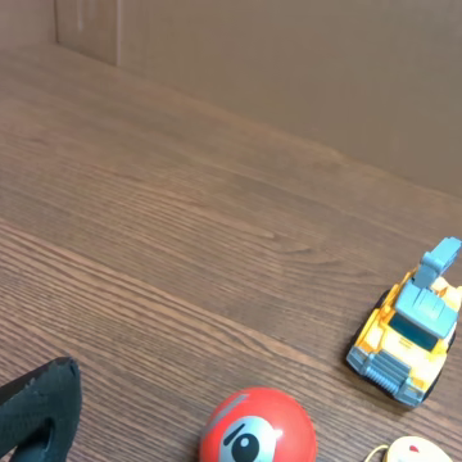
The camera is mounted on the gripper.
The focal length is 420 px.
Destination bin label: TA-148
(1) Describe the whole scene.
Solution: A few small toys sit on a brown wood-grain surface with a plain brownish wall or panel behind it. They are near the bottom and right of the view, and most of the surface is empty. A dark gripper finger pokes in at the lower left.
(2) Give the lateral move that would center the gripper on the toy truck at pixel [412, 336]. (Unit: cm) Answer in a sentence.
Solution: Taken left-right from the claw, the toy truck at pixel [412, 336] is located 8 centimetres to the right.
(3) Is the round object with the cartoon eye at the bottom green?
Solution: No, the round object with the cartoon eye is red.
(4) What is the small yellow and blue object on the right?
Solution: A toy truck
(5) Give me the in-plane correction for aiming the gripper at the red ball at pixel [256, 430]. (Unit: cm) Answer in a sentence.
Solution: In the wrist camera view, aligning the jaws with the red ball at pixel [256, 430] takes a move of 1 centimetre to the left and 9 centimetres down.
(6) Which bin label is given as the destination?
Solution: The destination bin label is TA-148.
